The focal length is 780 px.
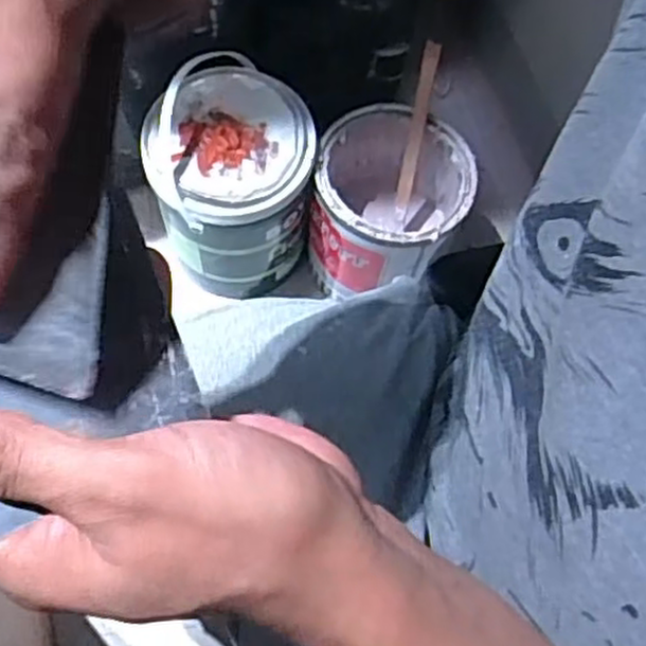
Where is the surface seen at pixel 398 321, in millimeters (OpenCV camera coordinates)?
(48, -2, 502)

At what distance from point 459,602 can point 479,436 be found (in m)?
0.159

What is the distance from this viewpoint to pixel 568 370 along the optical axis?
337 millimetres

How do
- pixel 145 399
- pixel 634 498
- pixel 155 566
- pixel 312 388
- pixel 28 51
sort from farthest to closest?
1. pixel 312 388
2. pixel 634 498
3. pixel 145 399
4. pixel 155 566
5. pixel 28 51

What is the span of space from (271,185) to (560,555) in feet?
1.559

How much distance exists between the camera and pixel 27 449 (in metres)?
0.206

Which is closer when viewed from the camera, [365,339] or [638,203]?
[638,203]

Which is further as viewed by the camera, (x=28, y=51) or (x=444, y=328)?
(x=444, y=328)

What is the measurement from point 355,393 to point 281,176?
1.130ft

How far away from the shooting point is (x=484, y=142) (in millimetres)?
994

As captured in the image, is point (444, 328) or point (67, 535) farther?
point (444, 328)

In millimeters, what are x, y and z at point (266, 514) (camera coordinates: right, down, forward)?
(-15, 49, 206)

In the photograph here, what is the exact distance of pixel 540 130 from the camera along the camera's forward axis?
38.53 inches

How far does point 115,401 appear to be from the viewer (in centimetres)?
23.3

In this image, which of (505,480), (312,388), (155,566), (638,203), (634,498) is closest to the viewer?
(155,566)

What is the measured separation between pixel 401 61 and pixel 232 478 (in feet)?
2.573

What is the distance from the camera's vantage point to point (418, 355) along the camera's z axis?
0.481 metres

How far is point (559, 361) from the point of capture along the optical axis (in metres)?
0.340

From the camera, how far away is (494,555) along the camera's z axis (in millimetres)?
390

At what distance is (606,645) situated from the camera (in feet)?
1.130

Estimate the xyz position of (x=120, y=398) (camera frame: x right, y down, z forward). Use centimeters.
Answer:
(-6.1, 2.2, 23.3)

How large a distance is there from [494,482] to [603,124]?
175 millimetres

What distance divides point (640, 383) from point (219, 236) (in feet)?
1.691
